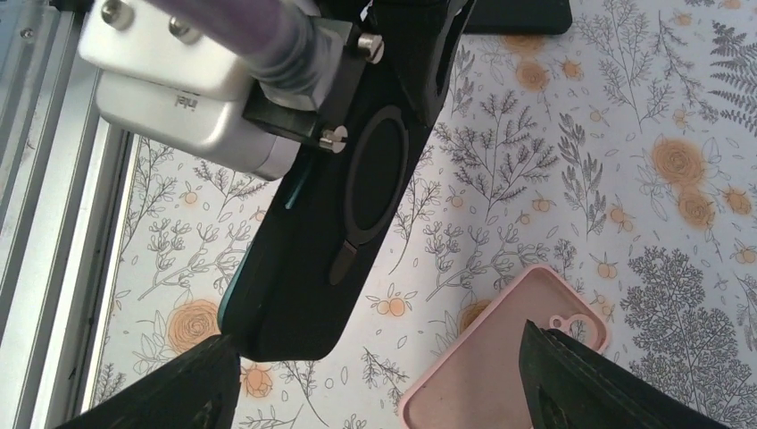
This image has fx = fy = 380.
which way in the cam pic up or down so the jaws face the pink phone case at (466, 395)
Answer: down
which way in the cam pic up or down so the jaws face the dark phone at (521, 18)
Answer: up
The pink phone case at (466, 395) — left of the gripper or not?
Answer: no
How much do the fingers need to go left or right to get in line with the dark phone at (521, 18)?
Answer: right: 116 millimeters
